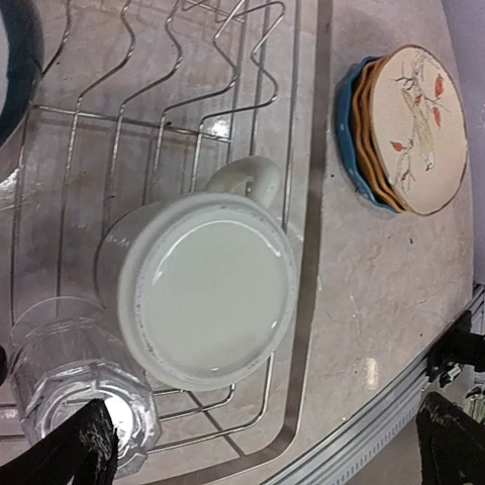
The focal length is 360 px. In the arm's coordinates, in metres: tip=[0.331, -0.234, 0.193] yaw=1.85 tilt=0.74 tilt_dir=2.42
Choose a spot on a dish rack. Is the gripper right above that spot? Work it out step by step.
Dish rack: pixel (17, 222)
Going straight down, the gripper lands at: (164, 347)
Error right in the picture ≈ -0.061 m
Error up in the picture ≈ 0.058 m
Picture right, in the arm's axes = (cos(yaw), sin(yaw)) = (cos(1.85), sin(1.85)) = (-0.276, 0.961)
Picture up, in the arm's axes = (-sin(yaw), cos(yaw)) = (-0.961, -0.276)
Move = error right × picture right + error up × picture up = -0.061 × (-0.276, 0.961) + 0.058 × (-0.961, -0.276) = (-0.039, -0.075) m
Target = tip + move = (0.331, -0.234) + (-0.039, -0.075) = (0.292, -0.309) m
Distance to move = √((-0.039)² + (-0.075)²) = 0.085 m
Lined up (within 0.02 m)? 0.085 ≥ 0.02, so no
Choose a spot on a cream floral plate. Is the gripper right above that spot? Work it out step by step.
Cream floral plate: pixel (418, 133)
Going straight down, the gripper lands at: (164, 347)
Error right in the picture ≈ 0.329 m
Error up in the picture ≈ 0.151 m
Picture right, in the arm's axes = (cos(yaw), sin(yaw)) = (cos(1.85), sin(1.85)) = (-0.276, 0.961)
Picture up, in the arm's axes = (-sin(yaw), cos(yaw)) = (-0.961, -0.276)
Move = error right × picture right + error up × picture up = 0.329 × (-0.276, 0.961) + 0.151 × (-0.961, -0.276) = (-0.236, 0.274) m
Target = tip + move = (0.331, -0.234) + (-0.236, 0.274) = (0.095, 0.040) m
Distance to move = √((-0.236)² + 0.274²) = 0.362 m
Lined up (within 0.02 m)? 0.362 ≥ 0.02, so no
